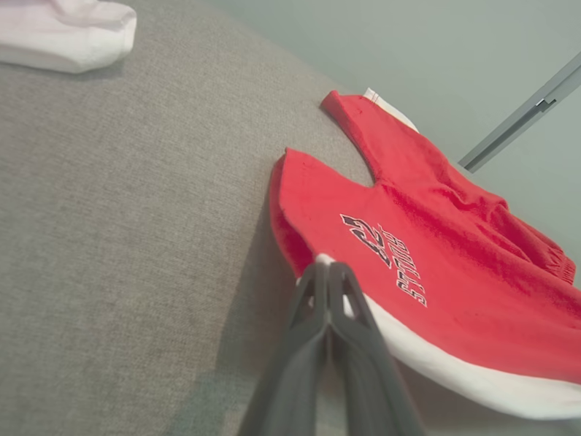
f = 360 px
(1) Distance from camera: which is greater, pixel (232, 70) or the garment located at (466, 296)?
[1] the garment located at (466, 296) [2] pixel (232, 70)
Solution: 2
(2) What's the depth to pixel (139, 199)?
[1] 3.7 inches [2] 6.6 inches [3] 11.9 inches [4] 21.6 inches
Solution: 2
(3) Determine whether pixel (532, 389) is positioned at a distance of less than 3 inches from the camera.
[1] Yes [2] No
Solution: 2
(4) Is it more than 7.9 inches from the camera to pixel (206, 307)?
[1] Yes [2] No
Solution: 2
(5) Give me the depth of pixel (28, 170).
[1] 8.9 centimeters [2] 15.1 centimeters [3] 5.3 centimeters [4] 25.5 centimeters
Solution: 2
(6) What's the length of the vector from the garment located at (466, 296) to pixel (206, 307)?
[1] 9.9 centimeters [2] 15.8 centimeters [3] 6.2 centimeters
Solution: 2
